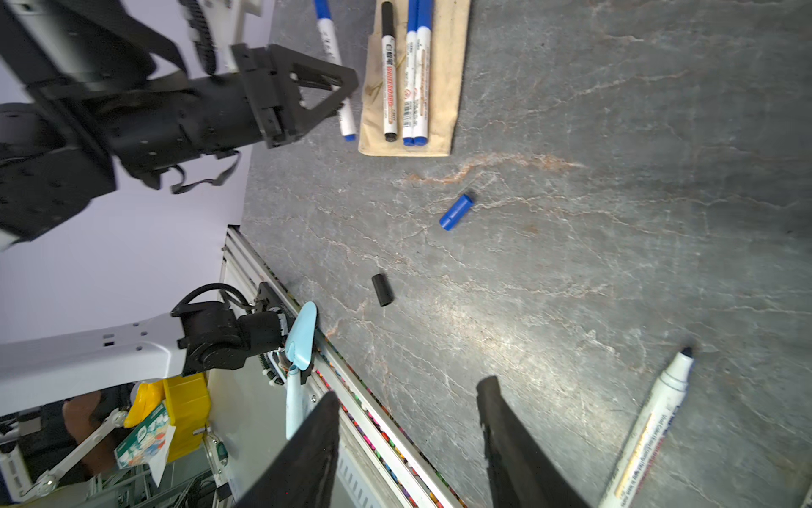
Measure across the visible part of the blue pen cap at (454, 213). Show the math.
Actual span: about 3.6 cm
Edges: (442, 227), (470, 197)
Span in the image = sqrt((470 - 442)^2 + (227 - 197)^2) = 41 px
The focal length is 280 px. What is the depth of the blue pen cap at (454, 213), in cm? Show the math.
Depth = focal length * actual span / span in the image = 280 * 3.6 / 41 = 24.6 cm
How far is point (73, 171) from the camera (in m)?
0.193
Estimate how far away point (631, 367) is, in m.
0.188
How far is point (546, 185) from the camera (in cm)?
22.1
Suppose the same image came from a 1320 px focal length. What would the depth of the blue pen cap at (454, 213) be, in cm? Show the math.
Depth = focal length * actual span / span in the image = 1320 * 3.6 / 41 = 115.9 cm
